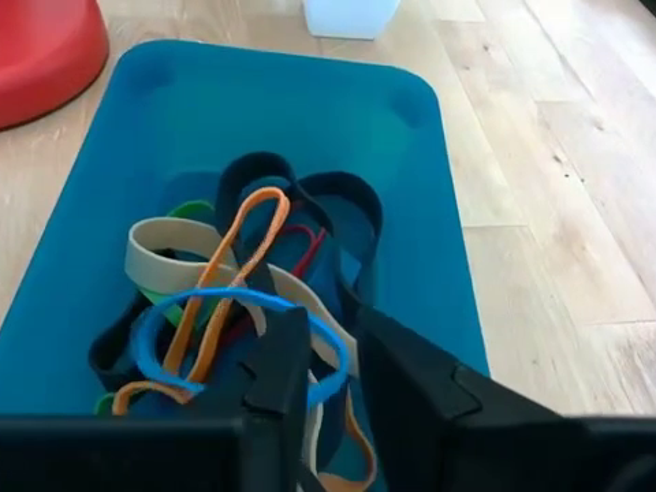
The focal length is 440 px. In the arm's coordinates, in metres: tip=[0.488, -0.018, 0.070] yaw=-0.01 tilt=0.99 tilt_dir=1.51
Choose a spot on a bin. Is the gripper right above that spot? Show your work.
Bin: at (108, 192)
Spot straight below the gripper: (300, 412)
Error right in the picture ≈ -0.075 m
Error up in the picture ≈ 0.063 m
Picture right, in the arm's axes = (cos(yaw), sin(yaw)) = (cos(-0.01), sin(-0.01)) = (1.000, -0.010)
Picture up, in the arm's axes = (-sin(yaw), cos(yaw)) = (0.010, 1.000)
Move = error right × picture right + error up × picture up = -0.075 × (1.000, -0.010) + 0.063 × (0.010, 1.000) = (-0.074, 0.064) m
New position = tip + move = (0.488, -0.018) + (-0.074, 0.064) = (0.414, 0.046) m
Distance to move = √((-0.074)² + 0.064²) = 0.098 m
Lined up (within 0.02 m)? 0.098 ≥ 0.02, so no
